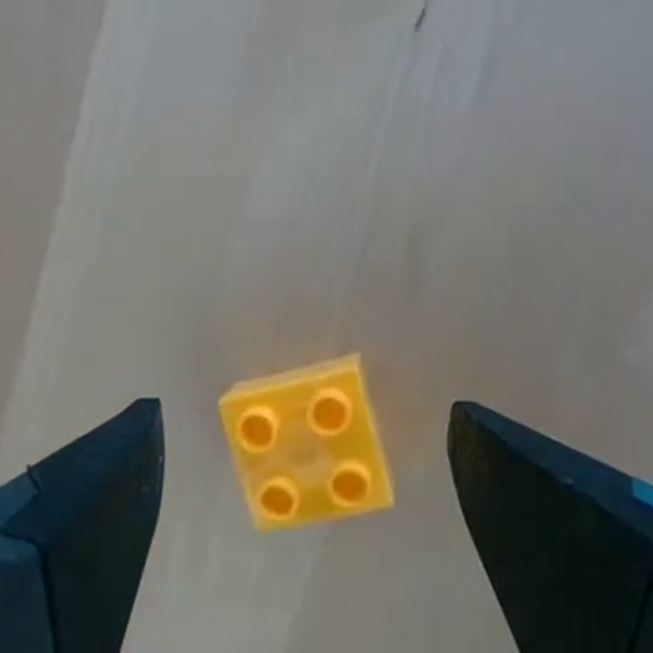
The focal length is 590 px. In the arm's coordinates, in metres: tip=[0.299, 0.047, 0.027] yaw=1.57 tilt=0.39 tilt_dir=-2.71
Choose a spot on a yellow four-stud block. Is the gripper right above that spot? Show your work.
Yellow four-stud block: at (305, 441)
Where the gripper would land: (310, 424)
Error right in the image ≈ -0.002 m
Error up in the image ≈ -0.004 m
Image right, in the arm's axes = (cos(yaw), sin(yaw)) = (cos(1.57), sin(1.57)) = (0.001, 1.000)
Image up, in the arm's axes = (-sin(yaw), cos(yaw)) = (-1.000, 0.001)
Move = error right · image right + error up · image up = -0.002 · (0.001, 1.000) + (-0.004) · (-1.000, 0.001) = (0.004, -0.002) m
Target = tip + move = (0.299, 0.047) + (0.004, -0.002) = (0.303, 0.045) m
Distance to move = √(0.004² + (-0.002)²) = 0.004 m
Lined up (within 0.02 m)? 0.004 < 0.02, so yes
